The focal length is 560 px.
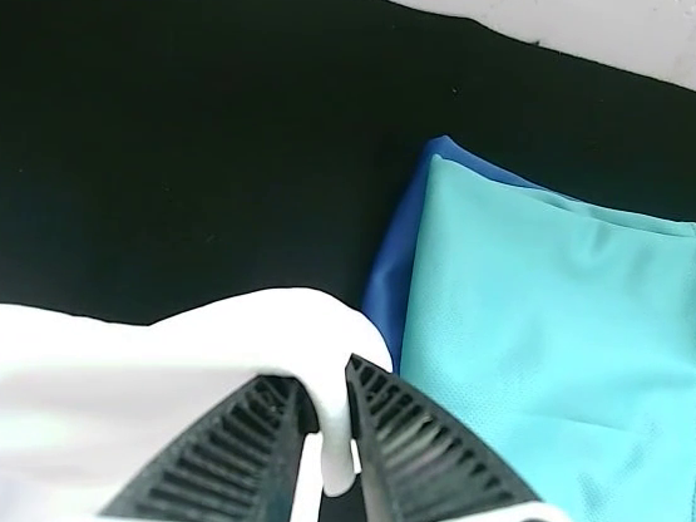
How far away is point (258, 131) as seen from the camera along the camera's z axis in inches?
11.65

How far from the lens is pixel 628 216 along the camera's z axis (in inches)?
10.67

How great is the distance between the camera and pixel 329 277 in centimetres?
27.4

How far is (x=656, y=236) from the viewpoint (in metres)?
0.27

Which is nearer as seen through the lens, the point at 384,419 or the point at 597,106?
the point at 384,419

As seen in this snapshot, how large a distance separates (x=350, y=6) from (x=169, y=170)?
0.485 ft

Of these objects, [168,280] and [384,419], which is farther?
[168,280]

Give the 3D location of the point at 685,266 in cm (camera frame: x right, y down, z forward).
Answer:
(16.0, 0.3, 26.1)

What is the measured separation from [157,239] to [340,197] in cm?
9.0

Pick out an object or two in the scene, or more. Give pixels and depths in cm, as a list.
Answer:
- teal shirt (564, 348): 23.9 cm
- white shirt (327, 412): 12.1 cm

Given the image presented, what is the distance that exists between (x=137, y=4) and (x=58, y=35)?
1.71 inches

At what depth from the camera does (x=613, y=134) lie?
1.112 feet

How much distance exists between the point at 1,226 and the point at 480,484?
0.25 metres

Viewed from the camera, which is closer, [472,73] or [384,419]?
[384,419]

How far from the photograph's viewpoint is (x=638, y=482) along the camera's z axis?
0.23 metres

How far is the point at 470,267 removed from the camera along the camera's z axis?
0.796ft

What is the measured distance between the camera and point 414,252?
0.25 meters

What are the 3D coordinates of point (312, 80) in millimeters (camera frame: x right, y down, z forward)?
(-19, -98, 313)
